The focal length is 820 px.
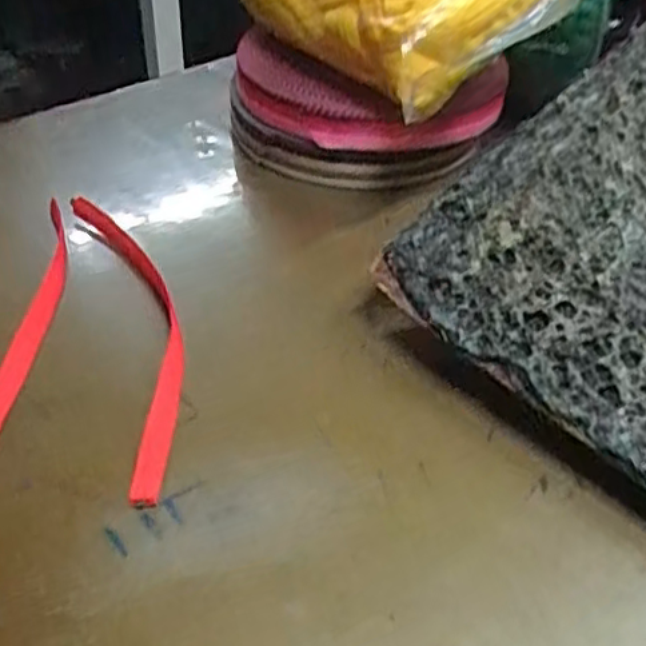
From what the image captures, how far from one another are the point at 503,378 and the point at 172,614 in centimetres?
19.4

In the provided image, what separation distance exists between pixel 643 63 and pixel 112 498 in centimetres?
40.9

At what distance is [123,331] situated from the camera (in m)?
0.46

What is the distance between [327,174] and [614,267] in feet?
0.75

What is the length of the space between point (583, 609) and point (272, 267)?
27.3cm

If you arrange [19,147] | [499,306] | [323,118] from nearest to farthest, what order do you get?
[499,306]
[323,118]
[19,147]

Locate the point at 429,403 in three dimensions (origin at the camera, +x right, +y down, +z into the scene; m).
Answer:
(0.055, 0.042, 0.427)

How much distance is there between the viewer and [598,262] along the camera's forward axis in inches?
17.21

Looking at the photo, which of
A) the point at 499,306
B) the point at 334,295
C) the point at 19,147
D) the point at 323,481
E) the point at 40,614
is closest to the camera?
the point at 40,614

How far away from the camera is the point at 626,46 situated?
0.54 m

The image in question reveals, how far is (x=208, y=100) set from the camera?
28.04 inches

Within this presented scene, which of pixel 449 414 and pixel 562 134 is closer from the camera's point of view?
pixel 449 414

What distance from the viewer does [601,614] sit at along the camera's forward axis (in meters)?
0.34

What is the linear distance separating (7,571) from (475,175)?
1.089 ft

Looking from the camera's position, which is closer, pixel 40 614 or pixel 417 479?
pixel 40 614

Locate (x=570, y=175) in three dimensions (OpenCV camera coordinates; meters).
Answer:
(0.141, -0.084, 0.476)

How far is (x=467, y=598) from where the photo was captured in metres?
0.35

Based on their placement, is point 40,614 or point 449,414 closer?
point 40,614

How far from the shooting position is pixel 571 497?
388 millimetres

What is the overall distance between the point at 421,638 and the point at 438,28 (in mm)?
352

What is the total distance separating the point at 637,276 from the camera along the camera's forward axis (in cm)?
42.8

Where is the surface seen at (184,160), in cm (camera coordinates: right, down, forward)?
(-10.7, -12.4, 62.9)

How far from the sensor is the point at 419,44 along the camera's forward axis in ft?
1.65
